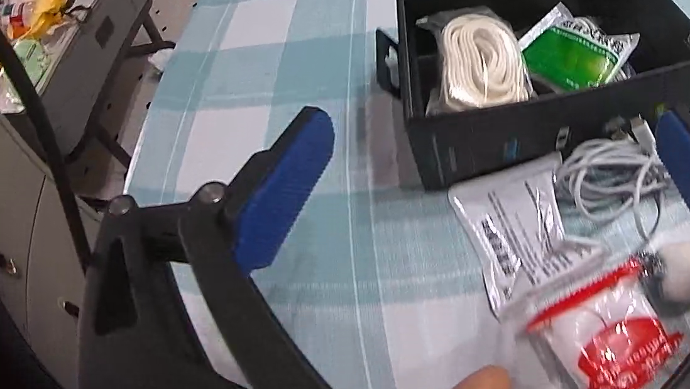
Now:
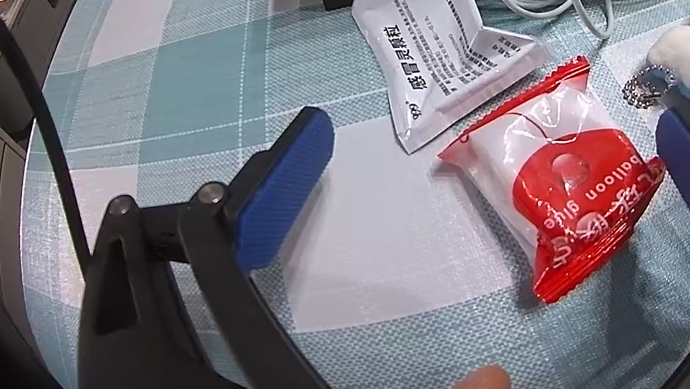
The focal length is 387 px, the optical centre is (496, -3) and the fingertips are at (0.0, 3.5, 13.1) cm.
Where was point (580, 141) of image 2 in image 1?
[627, 325]
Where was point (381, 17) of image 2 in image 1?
[478, 211]
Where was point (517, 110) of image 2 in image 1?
[587, 304]
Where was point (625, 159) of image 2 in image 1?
[655, 337]
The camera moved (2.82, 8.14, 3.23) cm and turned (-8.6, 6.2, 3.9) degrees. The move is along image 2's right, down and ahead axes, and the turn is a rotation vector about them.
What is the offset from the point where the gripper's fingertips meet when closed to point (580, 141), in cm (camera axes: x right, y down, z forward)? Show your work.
Match in image 1: (627, 325)
Lens distortion: too large to triangulate
Estimated depth ≈ 11.9 cm
Right of the camera ≈ 2.8 cm
Down from the camera ≈ 4.7 cm
Offset = (right, down, depth) - fingertips = (2.8, 4.7, 11.9) - (0.0, 3.5, 13.1) = (2.8, 1.2, -1.2) cm
Between the fingers? maybe
